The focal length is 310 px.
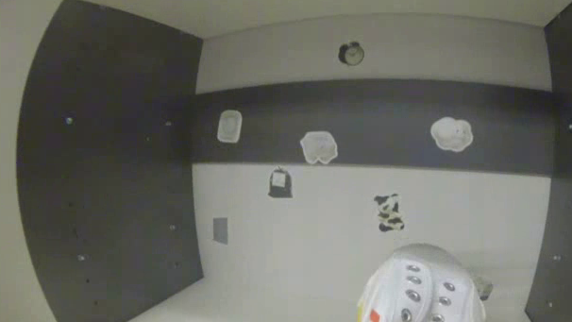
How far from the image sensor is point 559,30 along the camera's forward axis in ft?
0.688

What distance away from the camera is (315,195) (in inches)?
15.06

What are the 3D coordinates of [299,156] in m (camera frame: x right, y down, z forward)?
(0.017, -0.007, 0.390)

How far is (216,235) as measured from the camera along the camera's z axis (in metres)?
0.448

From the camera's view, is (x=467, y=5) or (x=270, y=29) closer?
(x=467, y=5)

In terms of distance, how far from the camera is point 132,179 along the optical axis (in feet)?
1.158

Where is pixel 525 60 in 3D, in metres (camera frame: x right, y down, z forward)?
(0.274, -0.158, 0.265)

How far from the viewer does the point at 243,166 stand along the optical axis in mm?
422

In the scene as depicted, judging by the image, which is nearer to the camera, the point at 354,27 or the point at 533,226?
the point at 533,226

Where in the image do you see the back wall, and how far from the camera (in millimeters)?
[363, 192], 357 millimeters

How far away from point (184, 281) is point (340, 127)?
1.156 ft

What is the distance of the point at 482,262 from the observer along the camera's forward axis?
0.953ft

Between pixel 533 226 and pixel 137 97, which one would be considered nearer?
pixel 533 226

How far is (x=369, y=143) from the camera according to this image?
35.3 cm

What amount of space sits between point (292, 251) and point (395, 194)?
16.8 centimetres

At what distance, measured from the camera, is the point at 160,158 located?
400 mm

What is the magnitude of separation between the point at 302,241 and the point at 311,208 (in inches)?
2.14

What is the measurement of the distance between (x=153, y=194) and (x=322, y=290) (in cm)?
28.1

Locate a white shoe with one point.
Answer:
(425,305)
